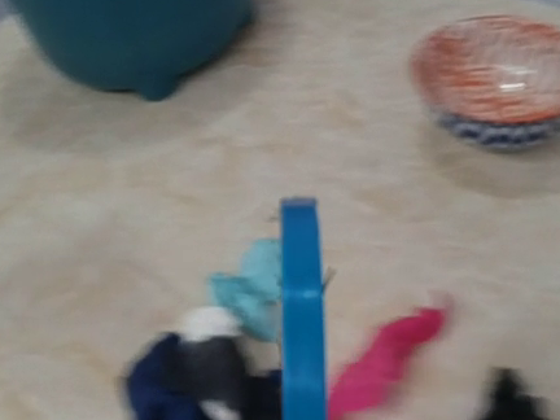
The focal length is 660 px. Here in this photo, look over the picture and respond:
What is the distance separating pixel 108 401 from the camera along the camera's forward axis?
35.9cm

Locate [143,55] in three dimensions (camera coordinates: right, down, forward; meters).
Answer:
(-0.107, -0.121, 0.504)

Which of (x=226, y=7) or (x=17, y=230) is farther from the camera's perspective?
(x=226, y=7)

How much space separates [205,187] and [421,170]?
0.15 metres

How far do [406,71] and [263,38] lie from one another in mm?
139

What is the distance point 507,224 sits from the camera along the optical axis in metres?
0.39

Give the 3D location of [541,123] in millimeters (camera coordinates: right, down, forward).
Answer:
(155, -52, 375)

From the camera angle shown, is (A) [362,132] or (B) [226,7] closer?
(A) [362,132]

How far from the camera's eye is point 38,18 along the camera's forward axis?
49.0cm

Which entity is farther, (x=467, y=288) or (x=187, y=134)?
(x=187, y=134)

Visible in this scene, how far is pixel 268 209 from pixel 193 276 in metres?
0.07

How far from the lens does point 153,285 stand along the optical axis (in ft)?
1.34

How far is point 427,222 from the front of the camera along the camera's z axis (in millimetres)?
404

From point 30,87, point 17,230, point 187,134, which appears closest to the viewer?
point 17,230

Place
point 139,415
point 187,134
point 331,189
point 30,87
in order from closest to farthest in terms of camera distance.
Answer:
point 139,415, point 331,189, point 187,134, point 30,87

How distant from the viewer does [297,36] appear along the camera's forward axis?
57.0 centimetres

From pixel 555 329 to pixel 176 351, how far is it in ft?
0.67

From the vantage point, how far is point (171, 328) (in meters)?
0.39

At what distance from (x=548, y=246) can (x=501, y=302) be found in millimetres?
51

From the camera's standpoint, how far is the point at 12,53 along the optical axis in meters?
0.65

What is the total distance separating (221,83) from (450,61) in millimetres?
191

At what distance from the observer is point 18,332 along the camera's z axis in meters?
0.40

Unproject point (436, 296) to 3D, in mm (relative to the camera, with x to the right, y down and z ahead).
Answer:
(88, 49, 366)
